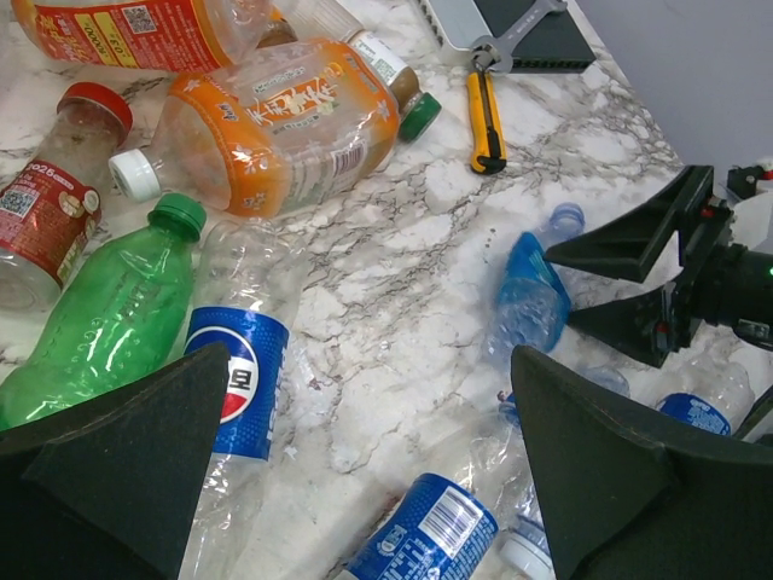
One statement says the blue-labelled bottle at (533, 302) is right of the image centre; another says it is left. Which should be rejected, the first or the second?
The second.
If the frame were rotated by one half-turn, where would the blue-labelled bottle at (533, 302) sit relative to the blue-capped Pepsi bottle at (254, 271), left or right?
Left.
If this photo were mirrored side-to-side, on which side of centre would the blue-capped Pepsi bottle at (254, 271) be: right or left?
Right.
